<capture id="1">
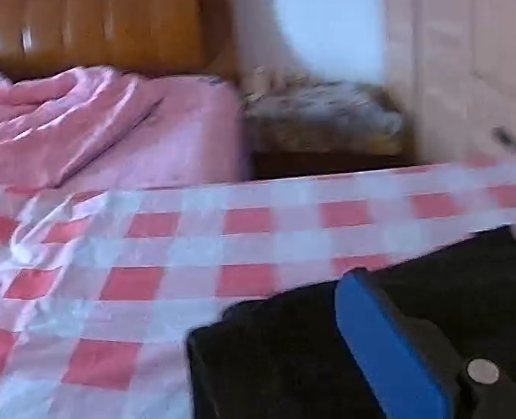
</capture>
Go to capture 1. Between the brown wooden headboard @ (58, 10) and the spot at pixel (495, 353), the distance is 1.80 m.
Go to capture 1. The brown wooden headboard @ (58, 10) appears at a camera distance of 1.56 m.
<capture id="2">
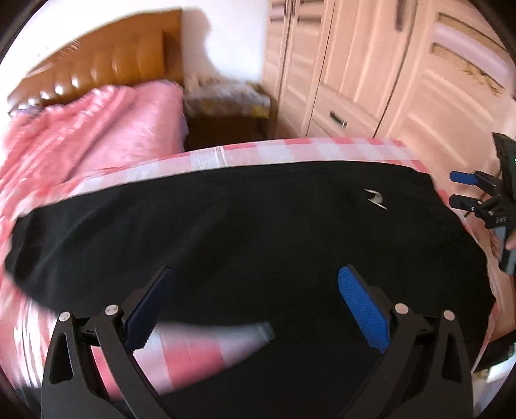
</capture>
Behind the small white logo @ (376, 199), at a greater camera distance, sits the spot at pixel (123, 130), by 0.32 m.
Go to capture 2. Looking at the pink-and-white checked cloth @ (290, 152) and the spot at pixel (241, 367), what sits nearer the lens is the spot at pixel (241, 367).
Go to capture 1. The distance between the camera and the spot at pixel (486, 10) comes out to 0.96 m.
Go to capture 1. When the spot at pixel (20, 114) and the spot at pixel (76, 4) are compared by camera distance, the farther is the spot at pixel (76, 4).
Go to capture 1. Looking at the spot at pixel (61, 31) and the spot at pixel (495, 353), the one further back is the spot at pixel (61, 31).
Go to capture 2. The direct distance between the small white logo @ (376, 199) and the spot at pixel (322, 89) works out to 0.73 m.
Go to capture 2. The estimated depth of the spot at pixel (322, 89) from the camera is 0.75 m.
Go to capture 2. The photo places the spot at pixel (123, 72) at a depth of 0.84 m.
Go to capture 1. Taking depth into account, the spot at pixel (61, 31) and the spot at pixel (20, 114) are 0.53 m apart.
